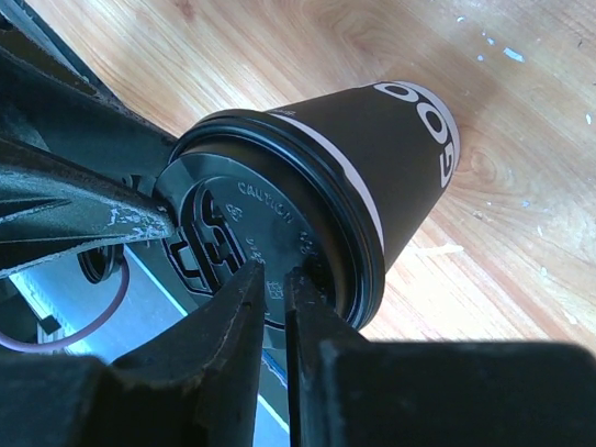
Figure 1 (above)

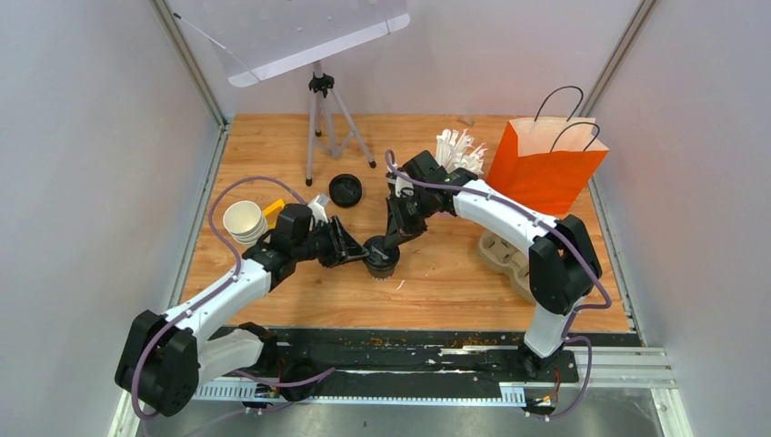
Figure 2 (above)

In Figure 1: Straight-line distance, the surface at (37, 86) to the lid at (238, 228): 8.5 cm.
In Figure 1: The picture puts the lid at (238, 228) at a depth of 15.3 cm.
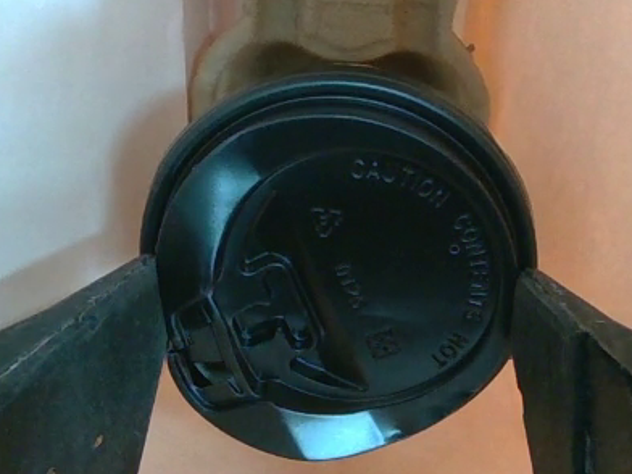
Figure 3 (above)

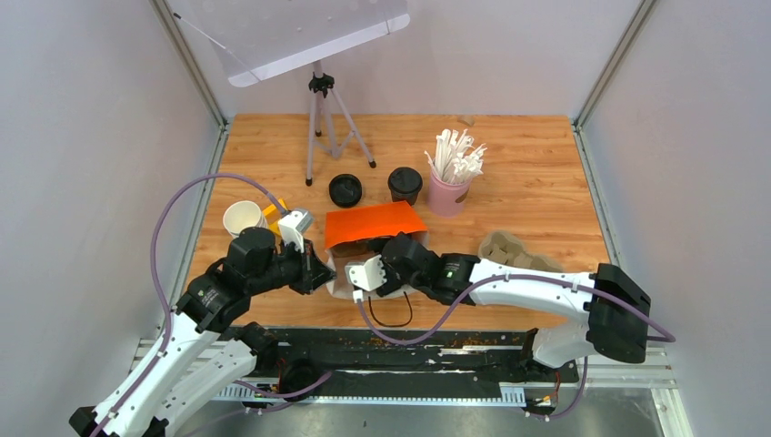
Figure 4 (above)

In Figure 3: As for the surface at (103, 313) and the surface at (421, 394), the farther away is the surface at (421, 394).
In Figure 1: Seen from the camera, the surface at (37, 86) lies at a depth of 15.8 cm.
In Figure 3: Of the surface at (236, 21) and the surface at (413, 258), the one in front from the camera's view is the surface at (413, 258).
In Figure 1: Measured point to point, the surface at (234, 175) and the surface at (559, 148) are 13.9 cm apart.
